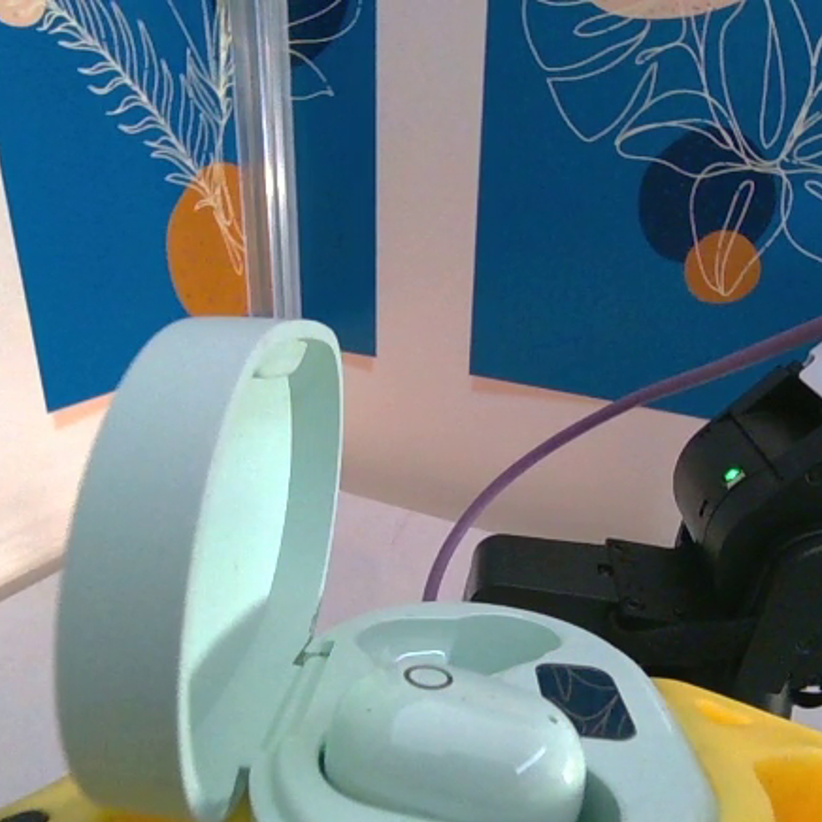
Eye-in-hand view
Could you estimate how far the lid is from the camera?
approximately 5.0 cm
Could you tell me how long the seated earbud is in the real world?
approximately 2.1 cm
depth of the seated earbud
approximately 5.7 cm
